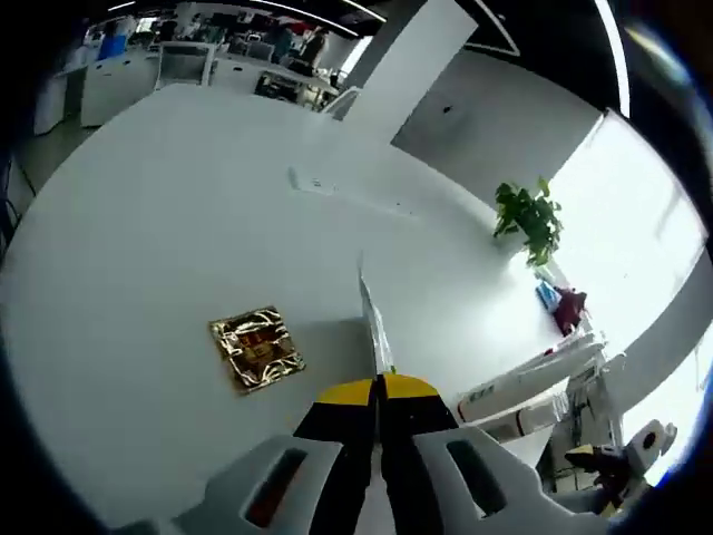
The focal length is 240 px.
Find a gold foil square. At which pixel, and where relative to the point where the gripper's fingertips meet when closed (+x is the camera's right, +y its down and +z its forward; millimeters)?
[257,349], offset (-81, 16, 46)

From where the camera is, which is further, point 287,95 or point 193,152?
point 287,95

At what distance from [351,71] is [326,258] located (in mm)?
3009

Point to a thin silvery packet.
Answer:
(374, 317)

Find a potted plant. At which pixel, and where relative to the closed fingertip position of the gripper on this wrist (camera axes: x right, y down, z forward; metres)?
[530,222], offset (0.658, -0.224, 0.603)

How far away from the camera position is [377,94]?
2.132m

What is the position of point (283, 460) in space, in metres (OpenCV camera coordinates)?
(-0.022, 0.055, 0.048)

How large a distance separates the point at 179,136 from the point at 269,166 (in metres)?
0.196

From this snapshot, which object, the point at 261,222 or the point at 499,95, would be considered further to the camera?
the point at 499,95

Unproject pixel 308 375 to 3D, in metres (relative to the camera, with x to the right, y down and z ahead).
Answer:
(-0.045, 0.091, 0.181)

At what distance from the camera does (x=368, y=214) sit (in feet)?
1.350

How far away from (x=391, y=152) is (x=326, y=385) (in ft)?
3.043

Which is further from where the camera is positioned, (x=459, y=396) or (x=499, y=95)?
(x=499, y=95)

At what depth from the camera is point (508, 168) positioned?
2.079m

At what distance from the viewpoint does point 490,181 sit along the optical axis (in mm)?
2271

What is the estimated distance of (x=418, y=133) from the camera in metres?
2.965

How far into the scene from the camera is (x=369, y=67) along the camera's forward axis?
1.909 meters

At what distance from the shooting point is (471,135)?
92.97 inches

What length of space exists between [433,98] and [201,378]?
3.800 m

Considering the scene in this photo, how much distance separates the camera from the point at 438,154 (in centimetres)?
276.2
